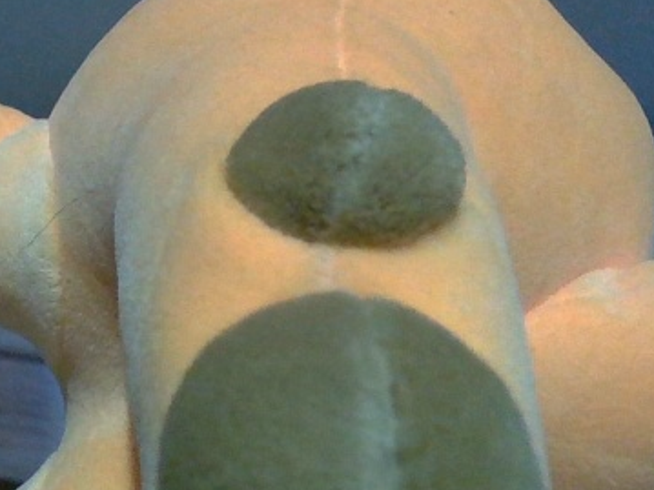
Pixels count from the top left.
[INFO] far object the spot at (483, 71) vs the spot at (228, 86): the spot at (483, 71)
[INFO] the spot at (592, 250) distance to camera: 12.6 cm
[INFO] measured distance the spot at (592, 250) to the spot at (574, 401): 2.7 cm
